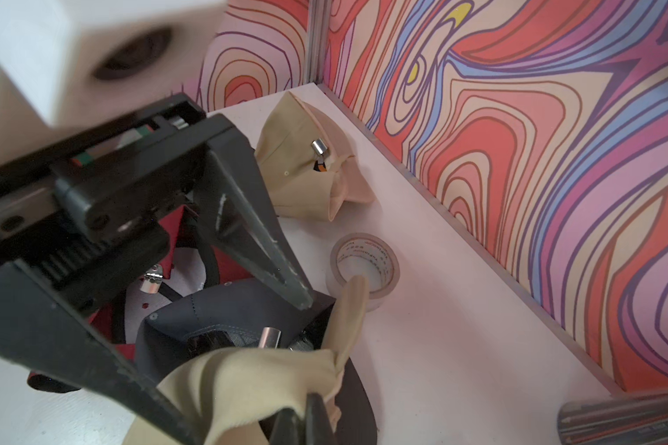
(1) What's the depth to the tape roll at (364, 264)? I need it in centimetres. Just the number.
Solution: 46.6
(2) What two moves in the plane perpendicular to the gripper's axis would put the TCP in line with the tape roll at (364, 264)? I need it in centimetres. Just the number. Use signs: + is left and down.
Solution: (-8.9, 14.9)
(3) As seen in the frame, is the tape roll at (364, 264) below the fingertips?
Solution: no
